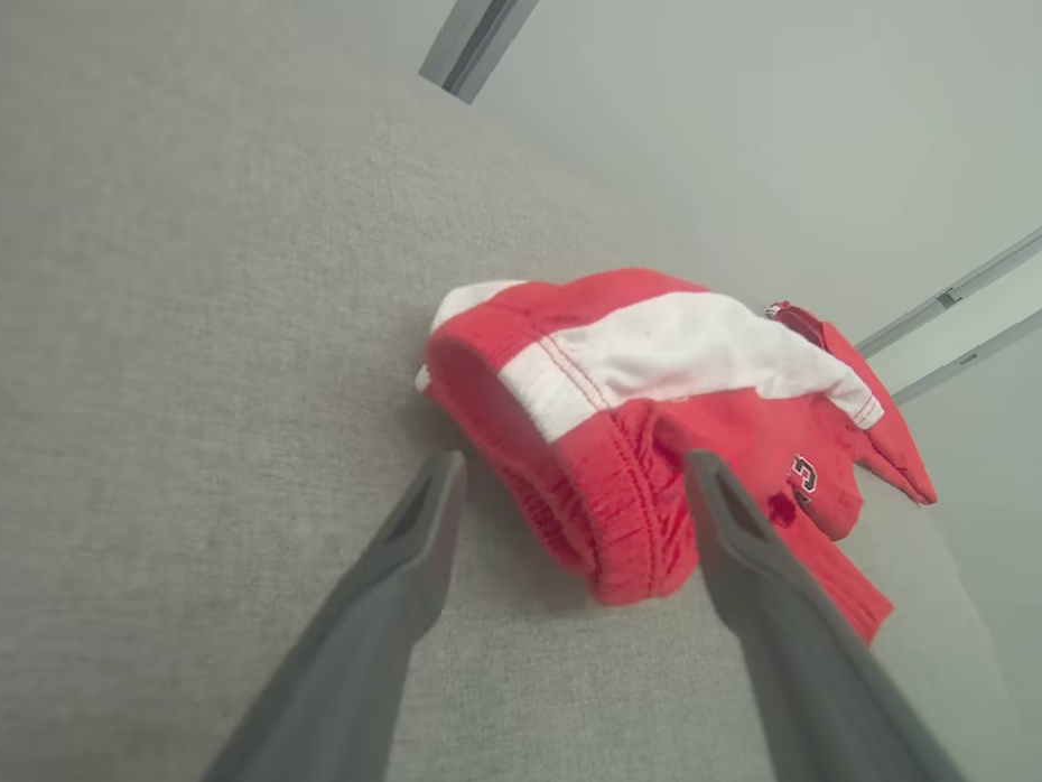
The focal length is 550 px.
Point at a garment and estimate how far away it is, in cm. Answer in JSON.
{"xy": [676, 348], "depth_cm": 14.8}
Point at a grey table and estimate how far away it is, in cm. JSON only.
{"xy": [91, 336], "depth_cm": 12.0}
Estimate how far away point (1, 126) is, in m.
0.129
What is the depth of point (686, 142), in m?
0.748
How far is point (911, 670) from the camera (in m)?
0.337
